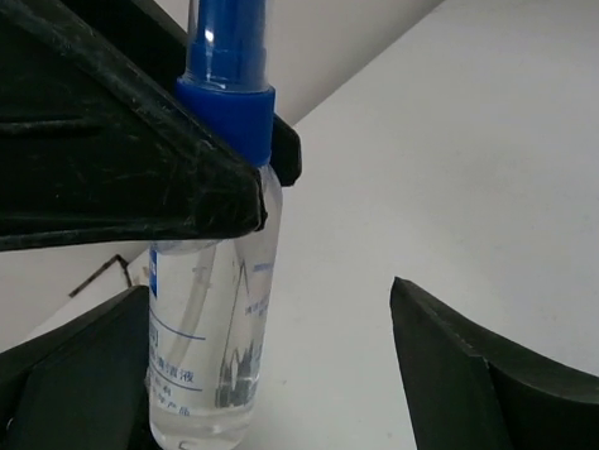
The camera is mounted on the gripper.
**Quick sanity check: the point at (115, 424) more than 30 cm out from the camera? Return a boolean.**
False

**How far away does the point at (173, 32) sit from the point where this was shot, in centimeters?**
13.1 cm.

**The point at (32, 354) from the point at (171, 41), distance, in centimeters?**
8.2 cm.

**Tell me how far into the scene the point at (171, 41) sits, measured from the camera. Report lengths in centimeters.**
12.8 cm.

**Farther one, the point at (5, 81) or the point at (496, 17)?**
The point at (496, 17).

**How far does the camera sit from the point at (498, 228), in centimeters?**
44.4 cm.

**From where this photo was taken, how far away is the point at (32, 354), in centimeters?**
9.0 cm.

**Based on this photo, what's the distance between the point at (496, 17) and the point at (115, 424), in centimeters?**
66.8 cm.

